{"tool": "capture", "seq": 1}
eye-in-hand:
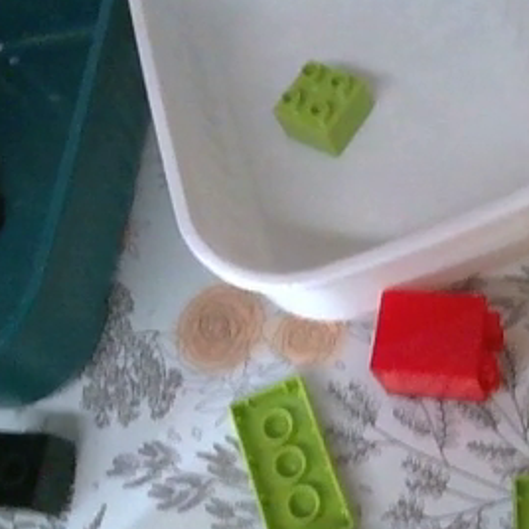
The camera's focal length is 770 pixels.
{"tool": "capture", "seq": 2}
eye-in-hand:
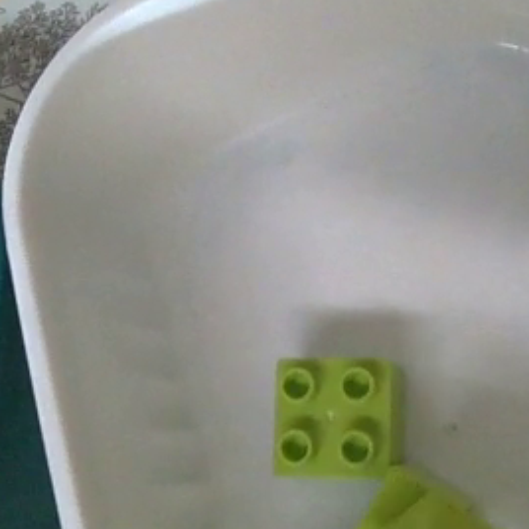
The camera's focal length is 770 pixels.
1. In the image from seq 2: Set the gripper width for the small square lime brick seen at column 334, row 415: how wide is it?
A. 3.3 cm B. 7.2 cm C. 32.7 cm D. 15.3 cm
A
